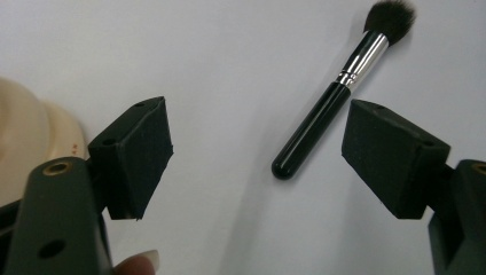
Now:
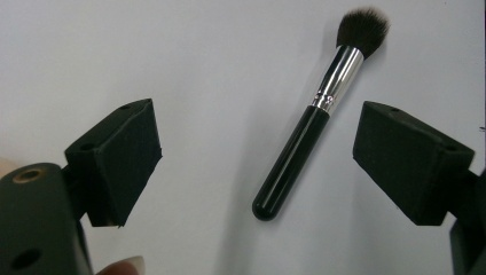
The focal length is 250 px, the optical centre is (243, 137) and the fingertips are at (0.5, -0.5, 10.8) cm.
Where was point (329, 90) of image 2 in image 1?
[353, 68]
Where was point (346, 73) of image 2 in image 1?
[371, 56]
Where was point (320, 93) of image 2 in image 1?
[344, 71]
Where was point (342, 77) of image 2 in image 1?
[366, 58]
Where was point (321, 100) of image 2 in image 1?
[344, 77]
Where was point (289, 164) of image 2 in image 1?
[308, 132]
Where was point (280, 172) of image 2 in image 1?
[299, 138]
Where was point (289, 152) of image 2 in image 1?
[308, 124]
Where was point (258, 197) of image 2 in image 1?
[277, 158]
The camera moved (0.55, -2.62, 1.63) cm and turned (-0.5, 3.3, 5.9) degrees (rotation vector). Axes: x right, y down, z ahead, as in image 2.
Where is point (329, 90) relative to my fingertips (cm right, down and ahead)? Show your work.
Same point in image 1: (353, 68)
Lens distortion: small
Without the rotation = (353, 68) rotated by (0.5, -3.3, -5.9) degrees = (329, 57)
Parallax in y = 57 - 90 = -33 px
Pixels from centre = 57 - 137 = -80 px
Depth = (focal length · move down - pixels from centre · move ahead) / parallax = (250 · (-2.62) - (-80) · 1.63) / (-33) = (-655 - (-130.4)) / (-33) = -524.6 / (-33) = 15.9 cm
Right of the camera = (x - centre x) · depth / focal length = (329 - 243) · 15.9 / 250 = 5.5 cm
Down from the camera = (y - centre y) · depth / focal length = (90 - 137) · 15.9 / 250 = -3.0 cm
Offset = (right, down, depth) - fingertips = (5.5, -3.0, 15.9) - (0.5, -0.5, 10.8) = (5.0, -2.5, 5.1) cm
Between the fingers? no
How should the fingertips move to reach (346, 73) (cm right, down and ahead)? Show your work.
Same point in image 1: (371, 56)
Lens distortion: small
Without the rotation = (371, 56) rotated by (0.5, -3.3, -5.9) degrees = (345, 44)
Parallax in y = 44 - 73 = -29 px
Pixels from centre = 44 - 137 = -93 px
Depth = (focal length · move down - pixels from centre · move ahead) / parallax = (250 · (-2.62) - (-93) · 1.63) / (-29) = (-655 - (-151.59)) / (-29) = -503.41 / (-29) = 17.4 cm
Right of the camera = (x - centre x) · depth / focal length = (346 - 243) · 17.4 / 250 = 7.2 cm
Down from the camera = (y - centre y) · depth / focal length = (73 - 137) · 17.4 / 250 = -4.5 cm
Offset = (right, down, depth) - fingertips = (7.2, -4.5, 17.4) - (0.5, -0.5, 10.8) = (6.7, -4.0, 6.6) cm
Between the fingers? no
